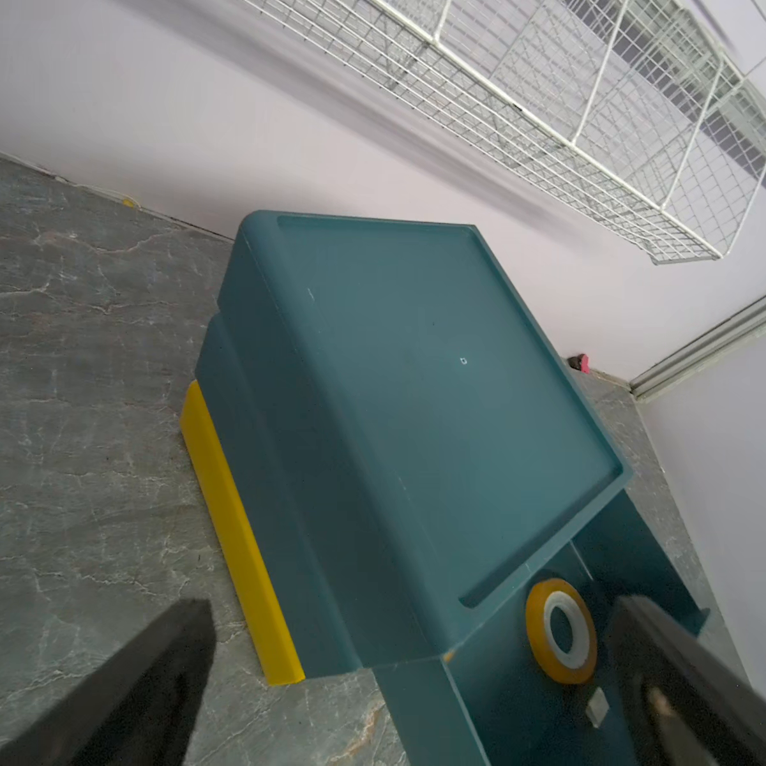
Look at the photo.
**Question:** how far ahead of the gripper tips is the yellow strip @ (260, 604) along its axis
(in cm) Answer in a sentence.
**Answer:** Ignoring sideways offset, the yellow strip @ (260, 604) is ahead of the fingertips along the gripper's pointing direction by 13 cm.

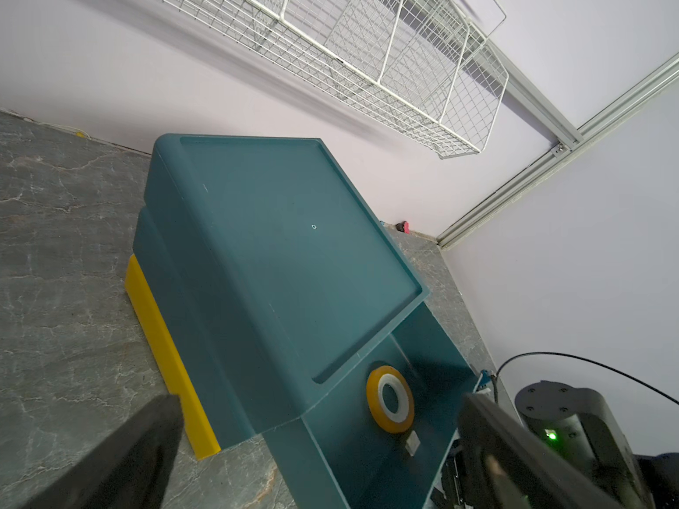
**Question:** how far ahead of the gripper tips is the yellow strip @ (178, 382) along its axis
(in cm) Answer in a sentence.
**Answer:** Ignoring sideways offset, the yellow strip @ (178, 382) is ahead of the fingertips along the gripper's pointing direction by 14 cm.

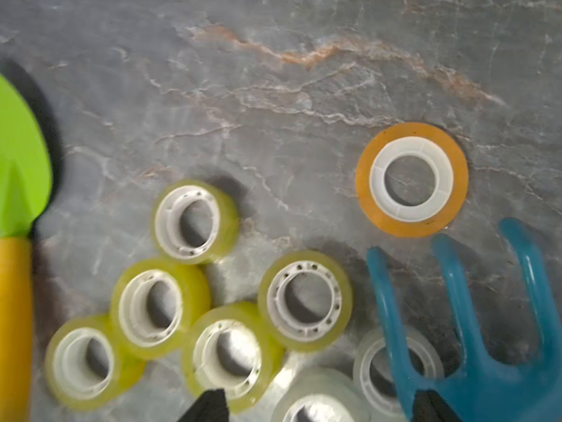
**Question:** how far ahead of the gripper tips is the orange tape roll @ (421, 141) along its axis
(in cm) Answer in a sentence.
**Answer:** Ignoring sideways offset, the orange tape roll @ (421, 141) is ahead of the fingertips along the gripper's pointing direction by 10 cm.

